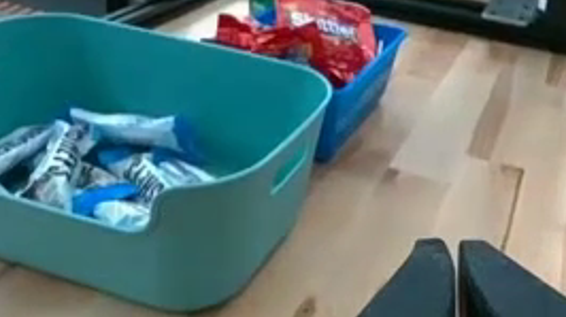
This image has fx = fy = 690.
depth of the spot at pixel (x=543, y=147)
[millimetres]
About 492 millimetres.

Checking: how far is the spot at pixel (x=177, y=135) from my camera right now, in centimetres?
About 41.0 centimetres.

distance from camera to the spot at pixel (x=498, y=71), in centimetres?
About 62.7 centimetres.

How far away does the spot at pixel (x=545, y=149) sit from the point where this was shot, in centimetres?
About 48.9 centimetres.

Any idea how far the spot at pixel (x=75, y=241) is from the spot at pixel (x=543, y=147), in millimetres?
About 337 millimetres.

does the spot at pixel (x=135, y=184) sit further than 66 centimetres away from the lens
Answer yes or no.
No.

